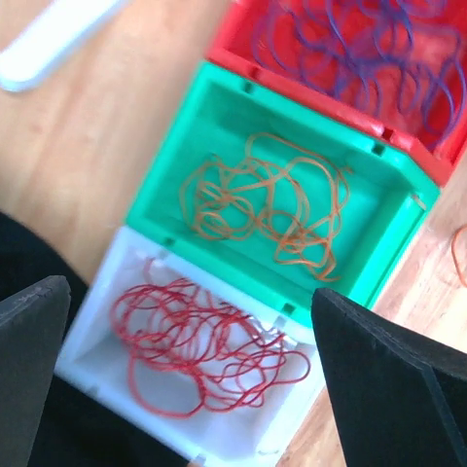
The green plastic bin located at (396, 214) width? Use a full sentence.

The green plastic bin located at (396, 214) is roughly 4.7 in across.

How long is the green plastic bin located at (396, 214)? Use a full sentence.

The length of the green plastic bin located at (396, 214) is about 7.1 in.

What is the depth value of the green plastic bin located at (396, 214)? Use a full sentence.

From the viewpoint of this photo, the green plastic bin located at (396, 214) is 11.1 in away.

